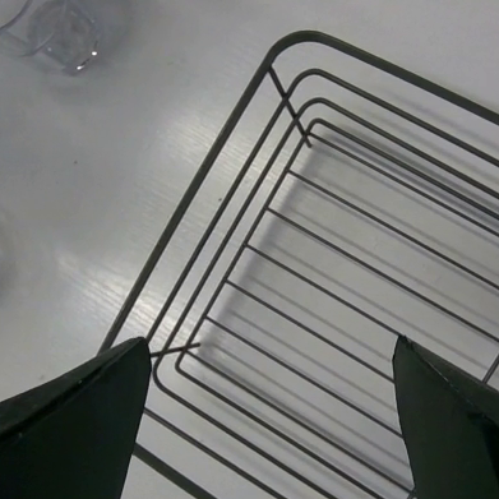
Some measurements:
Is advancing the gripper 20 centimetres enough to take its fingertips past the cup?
No
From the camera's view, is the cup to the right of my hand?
No
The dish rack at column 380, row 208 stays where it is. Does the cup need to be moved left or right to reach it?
right
